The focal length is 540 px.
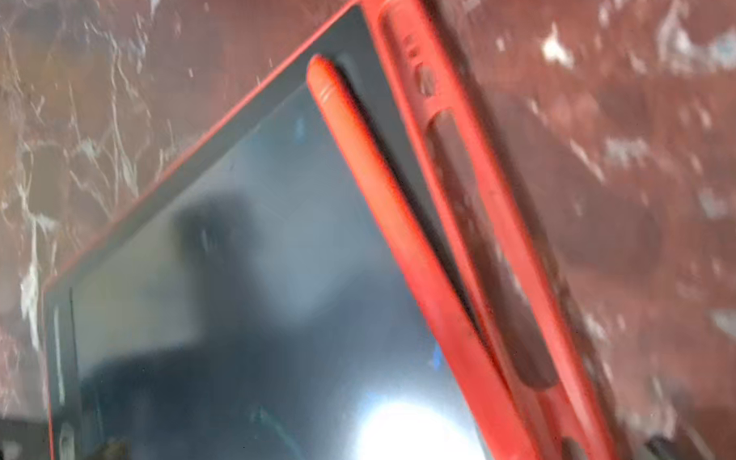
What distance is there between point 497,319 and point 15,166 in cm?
29.6

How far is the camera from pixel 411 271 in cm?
12.8

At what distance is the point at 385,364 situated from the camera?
0.445 ft

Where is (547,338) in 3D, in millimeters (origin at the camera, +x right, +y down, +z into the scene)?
(35, 19, 110)

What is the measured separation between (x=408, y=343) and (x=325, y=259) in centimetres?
3.3

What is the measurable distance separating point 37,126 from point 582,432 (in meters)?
0.297

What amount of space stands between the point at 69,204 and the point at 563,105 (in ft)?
0.765

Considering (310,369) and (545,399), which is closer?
(545,399)

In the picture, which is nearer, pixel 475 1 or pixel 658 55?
pixel 658 55

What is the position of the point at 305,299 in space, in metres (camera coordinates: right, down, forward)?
(-0.017, 0.017, 0.153)

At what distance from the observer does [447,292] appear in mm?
122

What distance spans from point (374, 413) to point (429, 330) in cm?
2.5

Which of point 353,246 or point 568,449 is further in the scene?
point 353,246

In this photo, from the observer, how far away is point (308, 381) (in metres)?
0.152

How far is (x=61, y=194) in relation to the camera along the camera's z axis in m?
0.264

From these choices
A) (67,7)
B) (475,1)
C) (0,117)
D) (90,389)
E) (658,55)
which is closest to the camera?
(658,55)

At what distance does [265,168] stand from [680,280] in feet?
0.371

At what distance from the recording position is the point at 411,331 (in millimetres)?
131

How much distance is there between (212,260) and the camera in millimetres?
180

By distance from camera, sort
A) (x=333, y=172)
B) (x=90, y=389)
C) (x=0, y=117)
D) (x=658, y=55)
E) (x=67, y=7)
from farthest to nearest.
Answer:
(x=0, y=117), (x=67, y=7), (x=90, y=389), (x=333, y=172), (x=658, y=55)

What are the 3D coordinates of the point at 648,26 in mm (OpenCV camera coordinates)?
(55, -37, 102)

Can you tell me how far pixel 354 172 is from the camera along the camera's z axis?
0.139m

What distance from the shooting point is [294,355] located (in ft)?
0.509
